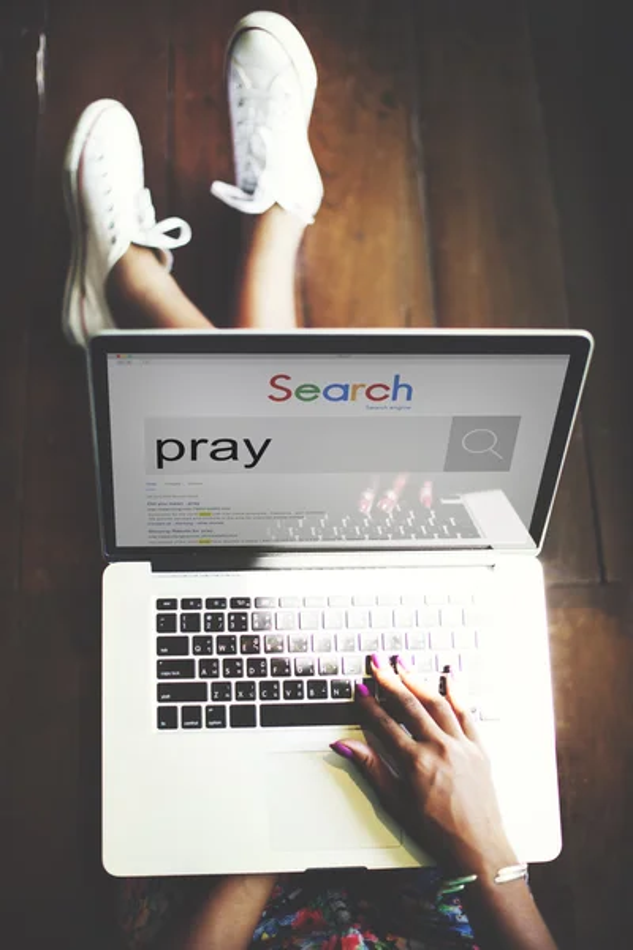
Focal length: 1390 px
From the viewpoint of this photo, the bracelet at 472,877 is 1051 mm away.
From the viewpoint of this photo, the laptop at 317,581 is 1091 mm away.
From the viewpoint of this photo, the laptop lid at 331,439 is 1019 mm away.
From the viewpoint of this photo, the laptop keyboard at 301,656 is 1076 mm away.
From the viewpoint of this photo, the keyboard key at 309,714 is 1068 mm away.
